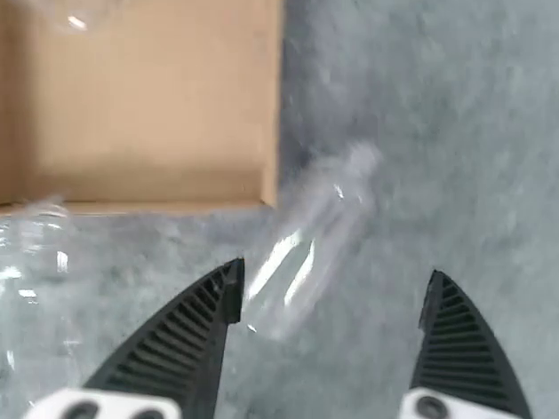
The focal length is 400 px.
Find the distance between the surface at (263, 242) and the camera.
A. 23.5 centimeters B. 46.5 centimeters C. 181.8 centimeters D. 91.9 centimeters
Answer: A
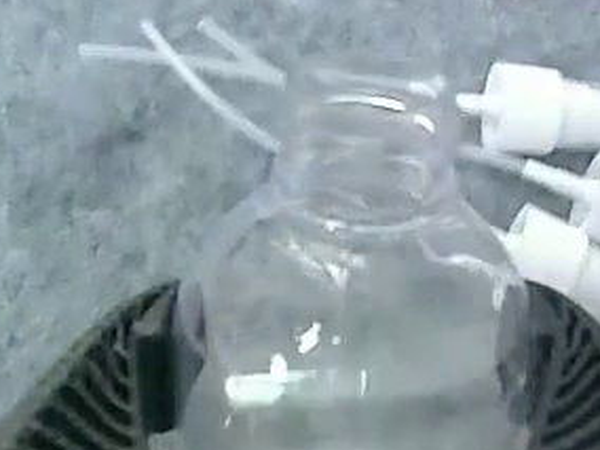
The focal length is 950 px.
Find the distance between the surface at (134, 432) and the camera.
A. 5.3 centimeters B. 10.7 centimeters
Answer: B
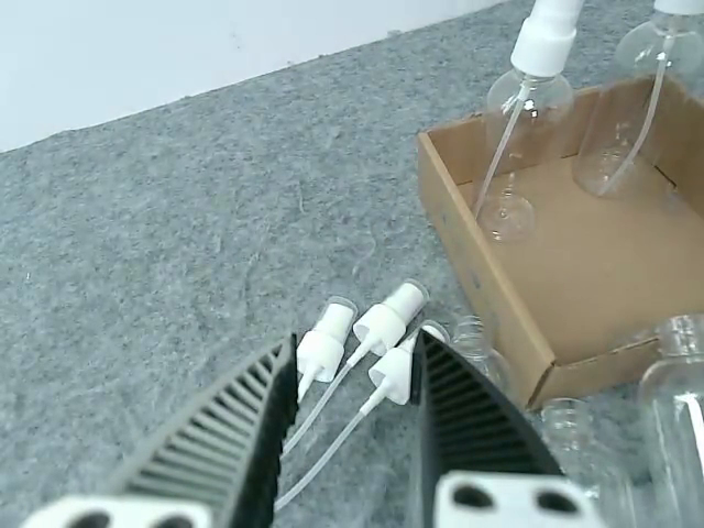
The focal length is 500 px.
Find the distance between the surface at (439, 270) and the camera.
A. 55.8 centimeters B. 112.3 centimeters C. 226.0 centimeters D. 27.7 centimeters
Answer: D
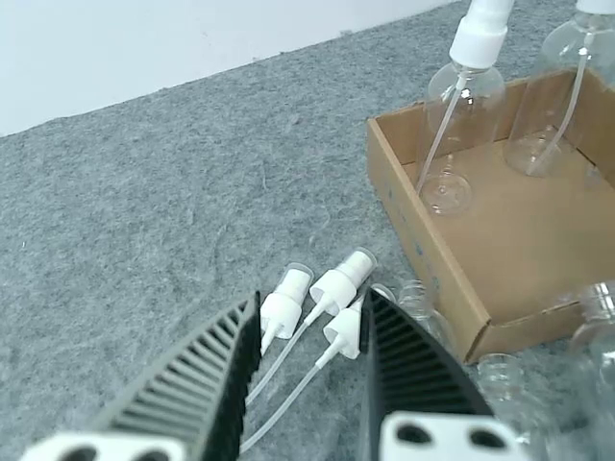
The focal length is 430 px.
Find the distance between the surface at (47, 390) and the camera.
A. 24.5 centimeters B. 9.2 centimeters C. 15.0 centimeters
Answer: A
